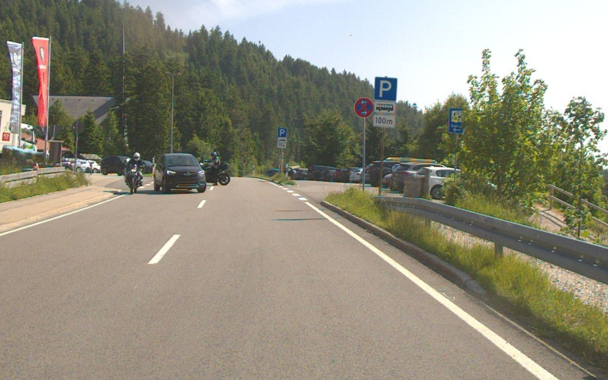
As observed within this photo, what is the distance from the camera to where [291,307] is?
7891 millimetres

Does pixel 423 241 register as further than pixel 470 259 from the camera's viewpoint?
Yes

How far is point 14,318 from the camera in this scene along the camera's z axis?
720cm

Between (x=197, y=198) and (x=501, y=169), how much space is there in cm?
1112

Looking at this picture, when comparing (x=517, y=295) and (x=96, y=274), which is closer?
(x=517, y=295)

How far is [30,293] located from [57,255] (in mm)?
3454

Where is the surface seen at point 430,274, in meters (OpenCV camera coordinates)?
(1.67, 1.07, 10.29)

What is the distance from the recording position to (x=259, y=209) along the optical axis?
889 inches

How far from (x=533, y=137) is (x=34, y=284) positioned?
54.4 feet

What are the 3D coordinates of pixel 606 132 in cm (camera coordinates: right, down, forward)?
(750, -135, 1925)

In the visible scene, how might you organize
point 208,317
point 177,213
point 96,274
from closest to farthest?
point 208,317
point 96,274
point 177,213

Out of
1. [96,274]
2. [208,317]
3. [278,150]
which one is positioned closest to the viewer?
[208,317]

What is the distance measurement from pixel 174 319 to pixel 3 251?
20.3 ft

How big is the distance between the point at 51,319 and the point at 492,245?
19.4 feet

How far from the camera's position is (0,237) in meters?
14.6

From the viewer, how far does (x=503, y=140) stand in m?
23.9

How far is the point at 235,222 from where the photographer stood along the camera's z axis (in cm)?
1779

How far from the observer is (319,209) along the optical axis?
22.3 m

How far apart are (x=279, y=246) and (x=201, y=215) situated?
7040 millimetres

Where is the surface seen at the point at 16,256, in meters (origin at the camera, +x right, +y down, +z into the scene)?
(-4.39, 0.96, 11.72)

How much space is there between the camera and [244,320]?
7.29 meters

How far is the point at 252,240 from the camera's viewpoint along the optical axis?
14.0 meters

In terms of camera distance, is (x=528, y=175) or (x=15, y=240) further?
(x=528, y=175)
